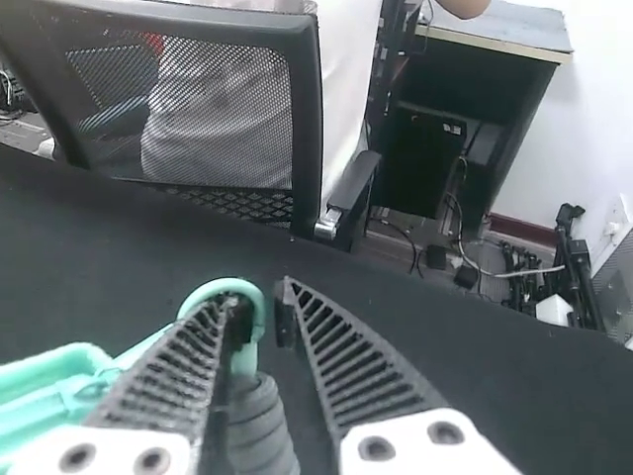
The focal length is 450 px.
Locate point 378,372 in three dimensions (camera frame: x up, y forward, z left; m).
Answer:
(-0.030, 0.095, -0.015)

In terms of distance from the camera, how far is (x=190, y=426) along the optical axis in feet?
0.268

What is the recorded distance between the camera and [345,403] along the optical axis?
8.9 cm

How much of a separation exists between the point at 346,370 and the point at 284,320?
28 millimetres

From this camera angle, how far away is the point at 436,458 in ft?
0.242

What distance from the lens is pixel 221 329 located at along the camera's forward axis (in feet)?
0.353

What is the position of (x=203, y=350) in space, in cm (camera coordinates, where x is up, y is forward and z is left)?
(-2.6, 9.9, 2.3)

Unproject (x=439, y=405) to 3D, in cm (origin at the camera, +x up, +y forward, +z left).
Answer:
(-3.3, 8.6, -2.5)

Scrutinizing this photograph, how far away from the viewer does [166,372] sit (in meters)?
0.091

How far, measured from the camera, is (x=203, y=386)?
0.296 ft

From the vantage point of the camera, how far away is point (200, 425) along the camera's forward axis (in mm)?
82

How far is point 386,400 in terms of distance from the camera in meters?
0.089

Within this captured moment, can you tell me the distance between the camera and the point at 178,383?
3.52 inches
